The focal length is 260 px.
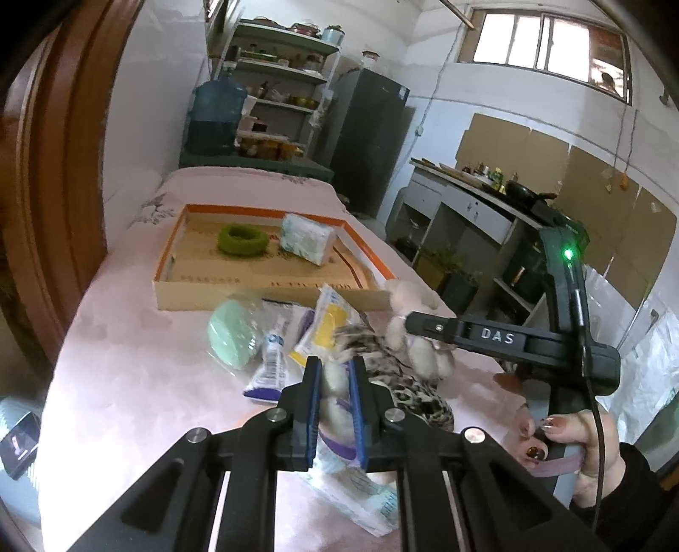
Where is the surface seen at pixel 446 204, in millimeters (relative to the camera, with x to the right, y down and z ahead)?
(648, -547, 1373)

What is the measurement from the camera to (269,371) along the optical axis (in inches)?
7.36

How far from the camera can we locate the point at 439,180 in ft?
4.562

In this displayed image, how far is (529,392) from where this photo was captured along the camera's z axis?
0.139m

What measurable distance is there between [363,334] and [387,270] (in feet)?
0.656

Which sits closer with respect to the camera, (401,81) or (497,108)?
(497,108)

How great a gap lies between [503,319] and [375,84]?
214.9cm

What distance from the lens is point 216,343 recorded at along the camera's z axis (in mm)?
190

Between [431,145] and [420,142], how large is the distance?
0.523ft

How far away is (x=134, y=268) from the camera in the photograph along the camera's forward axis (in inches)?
9.93

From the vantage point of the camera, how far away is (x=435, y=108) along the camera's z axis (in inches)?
72.65

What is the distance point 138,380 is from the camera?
0.154 metres

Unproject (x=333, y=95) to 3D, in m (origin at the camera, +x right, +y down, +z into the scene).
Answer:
(-0.025, -1.954, 1.978)

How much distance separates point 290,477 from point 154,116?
26.54 inches

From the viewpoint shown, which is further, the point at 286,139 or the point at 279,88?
the point at 279,88

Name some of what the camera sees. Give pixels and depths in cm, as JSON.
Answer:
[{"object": "small white-and-purple plush", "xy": [333, 382], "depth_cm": 10.9}]

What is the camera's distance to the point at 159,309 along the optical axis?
219 millimetres
